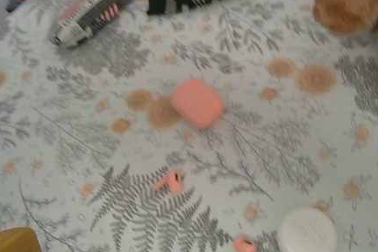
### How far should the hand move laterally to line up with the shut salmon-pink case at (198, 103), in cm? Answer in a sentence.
Compared with the fingertips, the shut salmon-pink case at (198, 103) sits off to the side by 1.6 cm to the left.

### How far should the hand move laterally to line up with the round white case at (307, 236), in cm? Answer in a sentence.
Compared with the fingertips, the round white case at (307, 236) sits off to the side by 7.8 cm to the right.

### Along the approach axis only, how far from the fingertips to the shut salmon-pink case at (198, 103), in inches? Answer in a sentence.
The remaining forward travel before the fingers are even with the shut salmon-pink case at (198, 103) is 10.8 in.

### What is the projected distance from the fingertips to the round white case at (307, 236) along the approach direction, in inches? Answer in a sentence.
The forward offset of the round white case at (307, 236) from the gripper's fingertips along the tool axis is 5.6 in.

